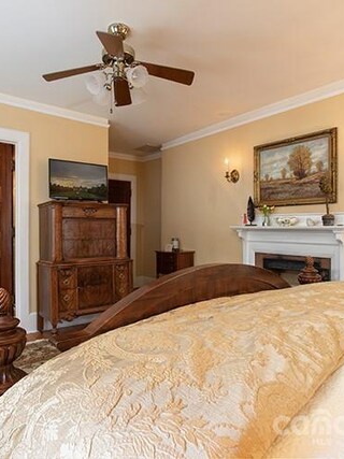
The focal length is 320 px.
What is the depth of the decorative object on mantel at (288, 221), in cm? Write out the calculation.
Opposite edges: (276, 221), (298, 221)
Real size ≈ 25.5 cm
Size in pixels = 298 − 276 = 22 px
Depth = focal length × real size ÷ size in pixels = 320 × 25.5 ÷ 22 = 370.9 cm
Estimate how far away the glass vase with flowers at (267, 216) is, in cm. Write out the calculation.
Opposite edges: (267, 204), (267, 226)
Real size ≈ 26.1 cm
Size in pixels = 226 − 204 = 22 px
Depth = focal length × real size ÷ size in pixels = 320 × 26.1 ÷ 22 = 379.6 cm
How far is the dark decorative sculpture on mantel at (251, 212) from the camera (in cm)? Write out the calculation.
Opposite edges: (250, 195), (250, 224)
Real size ≈ 36.6 cm
Size in pixels = 224 − 195 = 29 px
Depth = focal length × real size ÷ size in pixels = 320 × 36.6 ÷ 29 = 403.9 cm
